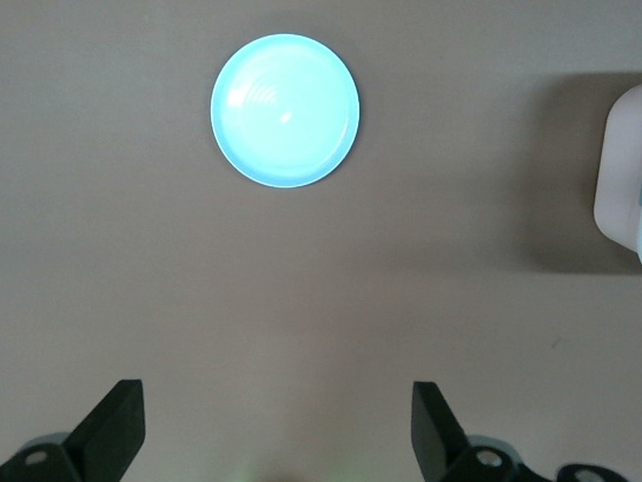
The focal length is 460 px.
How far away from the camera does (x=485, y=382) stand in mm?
666

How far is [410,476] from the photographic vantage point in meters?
0.708

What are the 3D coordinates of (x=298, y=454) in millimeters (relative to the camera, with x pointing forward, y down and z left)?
(702, 327, 35)

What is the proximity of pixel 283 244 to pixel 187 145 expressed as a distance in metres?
0.181

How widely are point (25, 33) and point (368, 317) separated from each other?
0.583 metres

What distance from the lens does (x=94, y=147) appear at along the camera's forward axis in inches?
23.36

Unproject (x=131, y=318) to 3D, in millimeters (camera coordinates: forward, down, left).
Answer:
(652, 112, 275)

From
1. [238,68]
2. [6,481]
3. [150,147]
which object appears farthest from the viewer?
[150,147]

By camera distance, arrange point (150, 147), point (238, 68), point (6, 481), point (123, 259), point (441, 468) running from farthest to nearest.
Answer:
point (123, 259) > point (150, 147) > point (238, 68) > point (441, 468) > point (6, 481)

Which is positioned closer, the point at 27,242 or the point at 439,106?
the point at 439,106

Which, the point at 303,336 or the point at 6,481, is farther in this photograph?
the point at 303,336

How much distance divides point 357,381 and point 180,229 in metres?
0.333

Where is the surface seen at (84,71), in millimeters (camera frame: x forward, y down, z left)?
(570, -218, 304)

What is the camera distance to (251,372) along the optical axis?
66.9cm

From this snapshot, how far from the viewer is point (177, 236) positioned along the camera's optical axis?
621 mm

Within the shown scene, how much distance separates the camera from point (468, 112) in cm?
57.6

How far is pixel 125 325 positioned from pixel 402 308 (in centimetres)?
39.8

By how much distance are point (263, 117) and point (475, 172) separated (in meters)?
0.281

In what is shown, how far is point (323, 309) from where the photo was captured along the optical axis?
0.643m

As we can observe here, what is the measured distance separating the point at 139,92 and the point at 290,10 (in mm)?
218

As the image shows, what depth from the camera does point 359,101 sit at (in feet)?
1.883

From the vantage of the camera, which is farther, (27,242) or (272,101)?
(27,242)

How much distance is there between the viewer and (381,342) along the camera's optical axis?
0.654 meters
